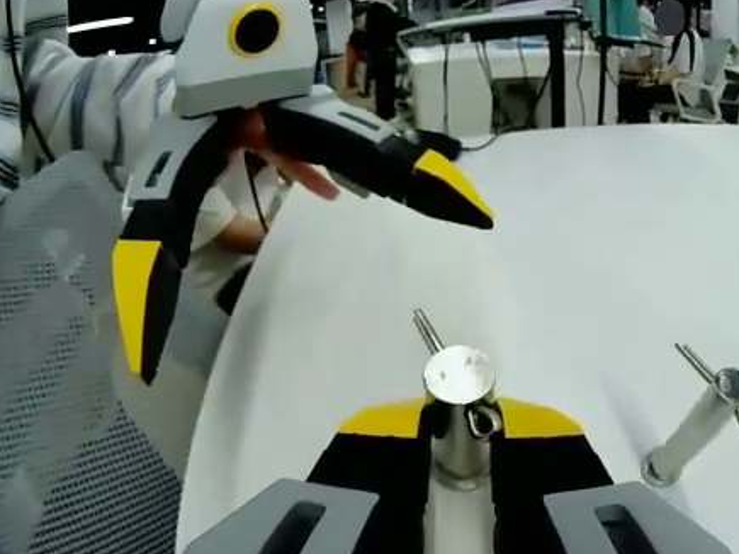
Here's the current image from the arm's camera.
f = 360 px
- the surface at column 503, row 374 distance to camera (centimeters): 15.7
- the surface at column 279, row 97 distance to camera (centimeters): 17.2
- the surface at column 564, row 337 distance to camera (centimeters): 16.3
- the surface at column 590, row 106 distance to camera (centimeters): 148.1
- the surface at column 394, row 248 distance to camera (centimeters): 26.2
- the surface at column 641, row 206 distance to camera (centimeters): 23.4
